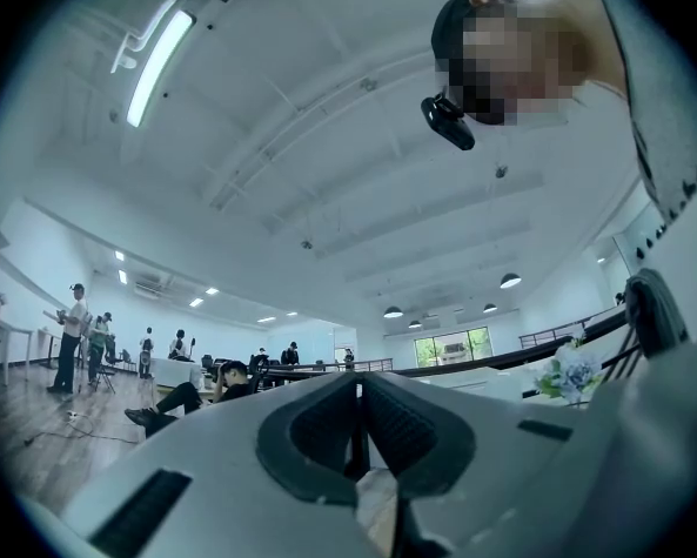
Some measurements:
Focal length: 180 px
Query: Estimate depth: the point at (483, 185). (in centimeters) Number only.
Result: 247.6
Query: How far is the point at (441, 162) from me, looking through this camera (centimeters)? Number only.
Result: 221.8
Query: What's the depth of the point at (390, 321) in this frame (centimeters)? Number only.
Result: 605.3
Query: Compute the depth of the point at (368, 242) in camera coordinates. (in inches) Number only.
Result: 155.3
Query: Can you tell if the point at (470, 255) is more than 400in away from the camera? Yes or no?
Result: No.
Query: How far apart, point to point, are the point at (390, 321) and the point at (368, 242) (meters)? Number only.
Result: 3.317
